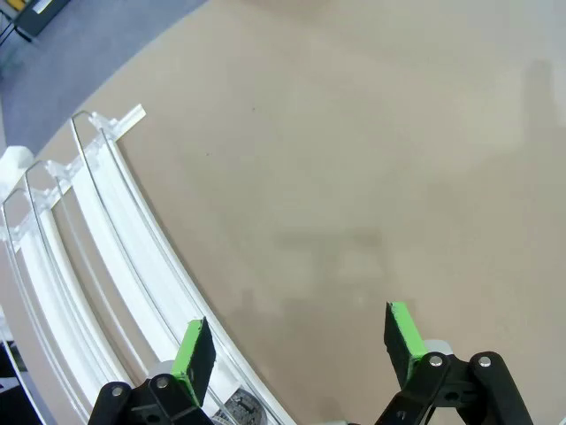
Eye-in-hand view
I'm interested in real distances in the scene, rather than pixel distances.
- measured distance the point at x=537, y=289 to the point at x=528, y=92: 0.187 m.
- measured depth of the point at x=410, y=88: 0.250 m.
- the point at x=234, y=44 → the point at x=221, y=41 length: 0.016 m.
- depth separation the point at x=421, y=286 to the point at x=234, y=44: 0.054 m.
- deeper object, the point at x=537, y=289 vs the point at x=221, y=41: The point at x=221, y=41.
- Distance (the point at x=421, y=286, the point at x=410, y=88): 0.167 m.
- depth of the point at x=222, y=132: 0.270 m.
